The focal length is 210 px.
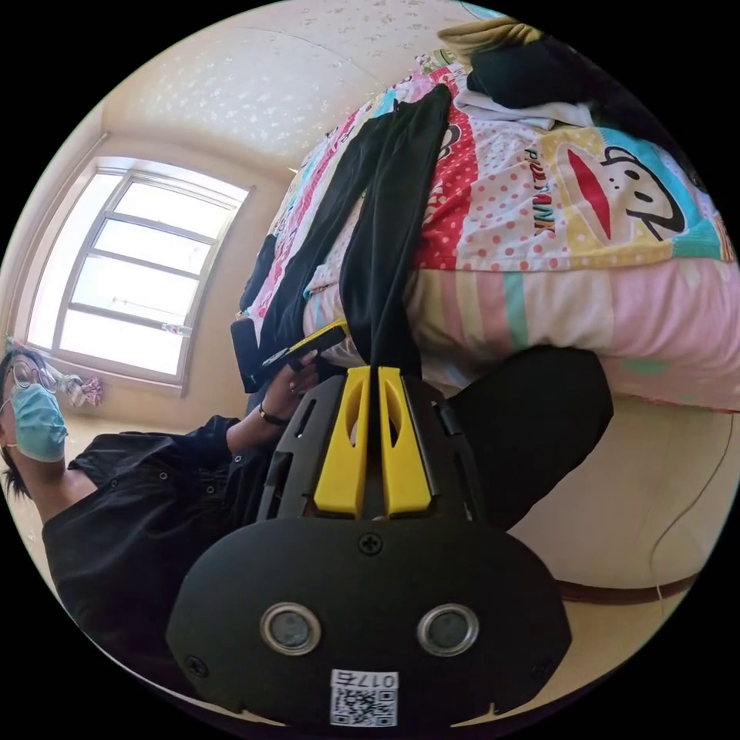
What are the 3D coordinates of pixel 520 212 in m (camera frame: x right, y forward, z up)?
(0.148, 0.142, 0.163)

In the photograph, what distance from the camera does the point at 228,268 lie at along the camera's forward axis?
4.501 feet

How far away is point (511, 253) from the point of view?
6.23 inches

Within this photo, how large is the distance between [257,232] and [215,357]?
110.0cm

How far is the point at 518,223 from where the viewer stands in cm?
14.7

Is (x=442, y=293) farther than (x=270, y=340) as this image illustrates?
No

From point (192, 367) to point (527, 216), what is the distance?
6.332 feet

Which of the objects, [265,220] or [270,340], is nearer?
[270,340]

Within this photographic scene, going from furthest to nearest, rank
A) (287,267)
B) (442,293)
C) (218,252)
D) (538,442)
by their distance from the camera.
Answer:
(218,252)
(287,267)
(442,293)
(538,442)

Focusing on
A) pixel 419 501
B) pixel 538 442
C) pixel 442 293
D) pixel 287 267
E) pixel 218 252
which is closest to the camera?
pixel 419 501

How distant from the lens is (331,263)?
15.33 inches

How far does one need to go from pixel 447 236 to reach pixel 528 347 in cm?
15.0

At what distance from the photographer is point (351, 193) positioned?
38.5 centimetres

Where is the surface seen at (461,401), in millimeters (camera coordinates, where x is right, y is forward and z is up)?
(102, 226, -26)

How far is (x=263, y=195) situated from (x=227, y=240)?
56.5 centimetres

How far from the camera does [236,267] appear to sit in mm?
1405

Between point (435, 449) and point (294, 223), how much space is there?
42.03 inches

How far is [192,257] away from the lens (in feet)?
4.232

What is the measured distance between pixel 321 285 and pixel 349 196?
0.240 meters

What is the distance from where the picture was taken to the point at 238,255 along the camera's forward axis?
1.394m

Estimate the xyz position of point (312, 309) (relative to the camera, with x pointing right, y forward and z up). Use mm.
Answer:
(-117, 418, 140)

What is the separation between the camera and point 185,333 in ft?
4.185

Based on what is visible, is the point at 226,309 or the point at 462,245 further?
the point at 226,309
